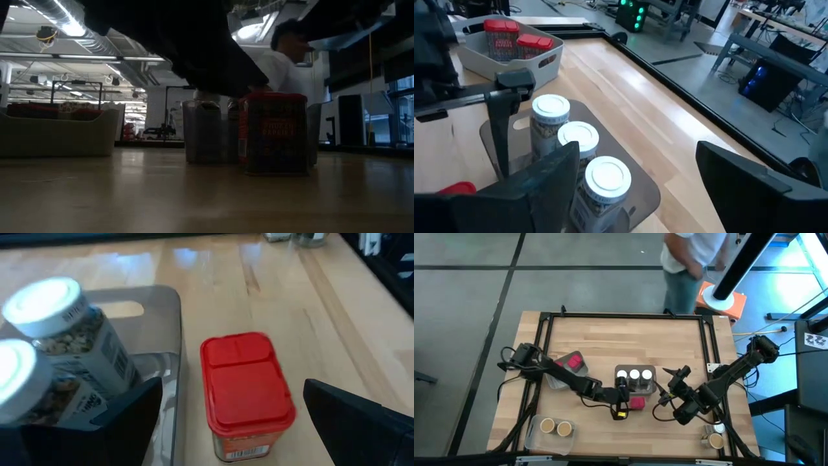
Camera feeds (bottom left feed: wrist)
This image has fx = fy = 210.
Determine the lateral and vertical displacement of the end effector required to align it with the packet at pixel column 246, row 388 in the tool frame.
0.4 inches to the right, 0.1 inches down
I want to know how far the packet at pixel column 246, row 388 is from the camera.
About 4.5 inches
